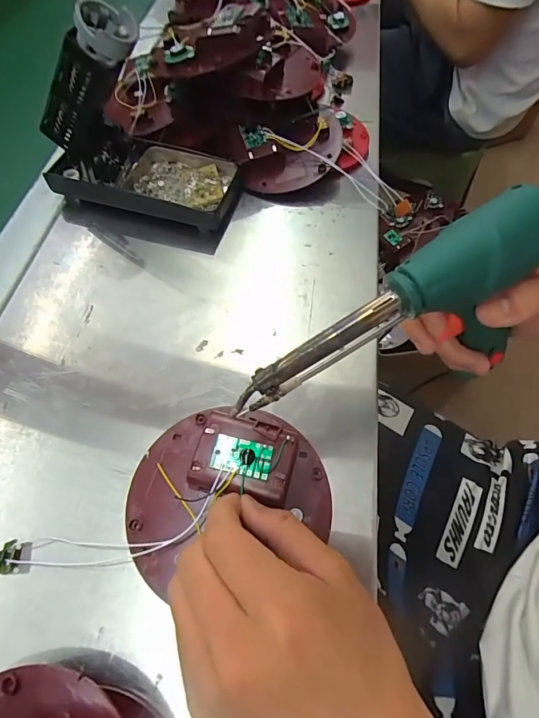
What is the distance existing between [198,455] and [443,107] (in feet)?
2.877

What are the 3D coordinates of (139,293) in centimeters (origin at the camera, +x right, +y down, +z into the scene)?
(-15.8, -7.9, 48.7)

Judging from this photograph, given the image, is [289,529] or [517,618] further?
[517,618]

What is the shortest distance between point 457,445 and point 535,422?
0.632 feet

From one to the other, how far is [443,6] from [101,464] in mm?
967

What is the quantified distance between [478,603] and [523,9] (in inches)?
32.91

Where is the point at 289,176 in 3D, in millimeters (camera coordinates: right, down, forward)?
(19, -179, 395)

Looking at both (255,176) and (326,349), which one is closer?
(326,349)

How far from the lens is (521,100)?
2.575 feet

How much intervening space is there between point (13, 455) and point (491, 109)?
38.44 inches

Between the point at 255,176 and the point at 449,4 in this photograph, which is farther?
the point at 449,4

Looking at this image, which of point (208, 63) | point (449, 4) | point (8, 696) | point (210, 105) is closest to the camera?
point (8, 696)

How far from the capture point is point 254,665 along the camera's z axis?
14.9 cm

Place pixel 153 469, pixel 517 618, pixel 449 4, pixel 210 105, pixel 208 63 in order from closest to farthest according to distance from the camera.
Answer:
pixel 153 469 → pixel 517 618 → pixel 208 63 → pixel 210 105 → pixel 449 4

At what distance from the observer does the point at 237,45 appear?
346 mm

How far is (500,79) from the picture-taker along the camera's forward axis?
2.455 feet

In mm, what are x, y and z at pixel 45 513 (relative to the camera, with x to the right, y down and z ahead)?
(-136, 95, 245)

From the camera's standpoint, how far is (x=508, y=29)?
2.169ft

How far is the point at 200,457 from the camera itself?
0.800 feet

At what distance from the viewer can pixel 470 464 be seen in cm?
38.2

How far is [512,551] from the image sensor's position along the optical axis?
351 mm

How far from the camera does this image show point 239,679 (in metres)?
0.149

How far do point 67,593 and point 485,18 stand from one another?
90.1 cm
